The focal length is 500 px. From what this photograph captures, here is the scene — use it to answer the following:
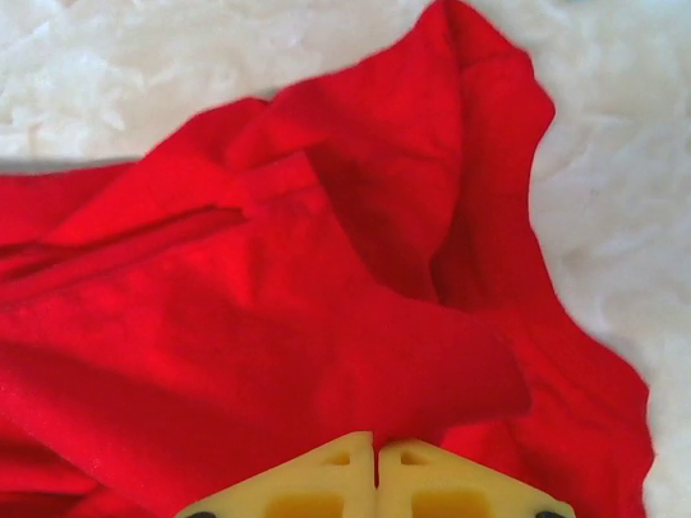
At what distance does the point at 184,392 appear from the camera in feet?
0.64

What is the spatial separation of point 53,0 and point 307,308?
0.823 ft

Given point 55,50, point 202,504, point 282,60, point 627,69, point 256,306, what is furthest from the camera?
point 55,50

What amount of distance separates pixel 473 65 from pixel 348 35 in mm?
70

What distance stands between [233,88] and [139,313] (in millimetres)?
127

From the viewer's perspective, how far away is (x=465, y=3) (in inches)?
9.30

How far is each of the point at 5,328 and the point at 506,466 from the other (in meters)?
0.21

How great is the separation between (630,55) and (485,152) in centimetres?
8.5

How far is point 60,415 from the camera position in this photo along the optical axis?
0.19m

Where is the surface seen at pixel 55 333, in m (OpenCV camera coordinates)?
(-0.119, 0.031, 0.211)

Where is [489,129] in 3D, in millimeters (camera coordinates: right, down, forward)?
(65, -58, 223)

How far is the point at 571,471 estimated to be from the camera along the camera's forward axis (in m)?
0.18

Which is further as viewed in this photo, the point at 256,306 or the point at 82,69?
the point at 82,69

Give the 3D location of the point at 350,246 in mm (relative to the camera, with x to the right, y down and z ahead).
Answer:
(2, -5, 199)

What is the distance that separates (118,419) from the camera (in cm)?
19.1

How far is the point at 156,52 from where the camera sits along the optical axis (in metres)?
0.28

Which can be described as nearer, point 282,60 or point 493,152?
point 493,152

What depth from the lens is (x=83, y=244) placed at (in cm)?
24.0

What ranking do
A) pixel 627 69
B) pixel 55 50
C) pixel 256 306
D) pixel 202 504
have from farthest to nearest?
1. pixel 55 50
2. pixel 627 69
3. pixel 256 306
4. pixel 202 504

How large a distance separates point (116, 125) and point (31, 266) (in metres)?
0.09

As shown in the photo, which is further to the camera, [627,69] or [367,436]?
[627,69]

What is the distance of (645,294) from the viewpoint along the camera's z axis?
0.667ft

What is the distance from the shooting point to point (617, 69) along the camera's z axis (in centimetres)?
22.7
